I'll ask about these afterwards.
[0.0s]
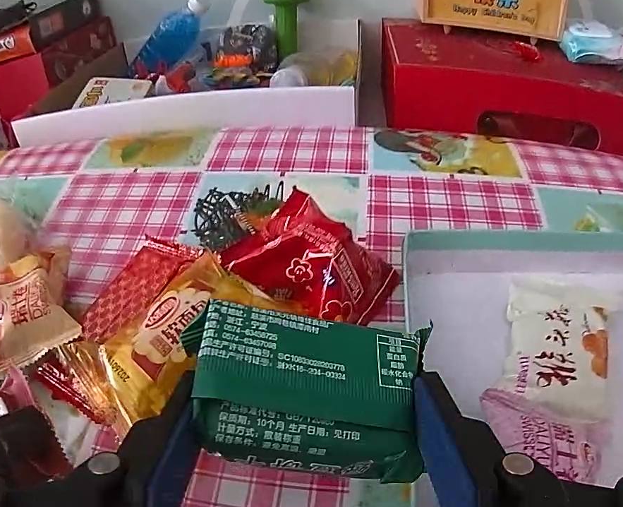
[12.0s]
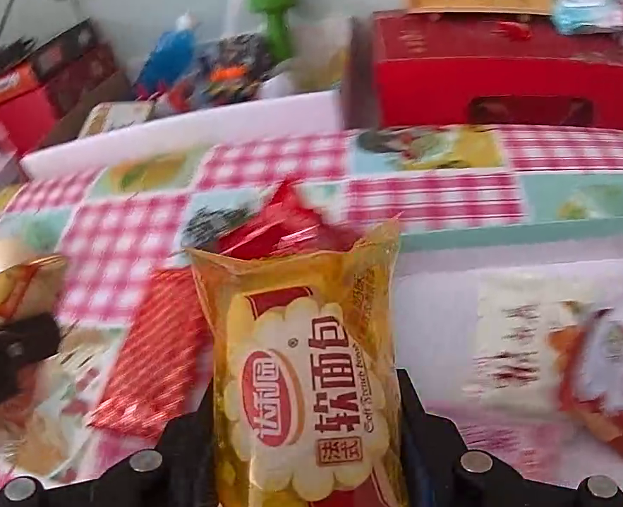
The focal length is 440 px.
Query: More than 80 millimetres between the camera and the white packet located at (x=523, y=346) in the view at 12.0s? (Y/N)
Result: Y
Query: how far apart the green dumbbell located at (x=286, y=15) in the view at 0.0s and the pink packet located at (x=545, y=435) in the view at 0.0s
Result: 610 millimetres
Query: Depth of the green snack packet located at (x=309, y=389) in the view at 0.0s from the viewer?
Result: 107 millimetres
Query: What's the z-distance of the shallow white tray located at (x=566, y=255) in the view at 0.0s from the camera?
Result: 232 millimetres
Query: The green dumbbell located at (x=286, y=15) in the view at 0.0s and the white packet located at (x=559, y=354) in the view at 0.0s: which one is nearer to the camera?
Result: the white packet
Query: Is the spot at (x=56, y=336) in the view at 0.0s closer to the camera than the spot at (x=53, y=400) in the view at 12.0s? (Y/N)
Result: Y
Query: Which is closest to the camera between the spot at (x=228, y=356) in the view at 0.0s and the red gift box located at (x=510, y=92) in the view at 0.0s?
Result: the spot at (x=228, y=356) in the view at 0.0s
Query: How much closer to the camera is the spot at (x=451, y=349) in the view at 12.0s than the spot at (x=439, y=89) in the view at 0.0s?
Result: 197 millimetres
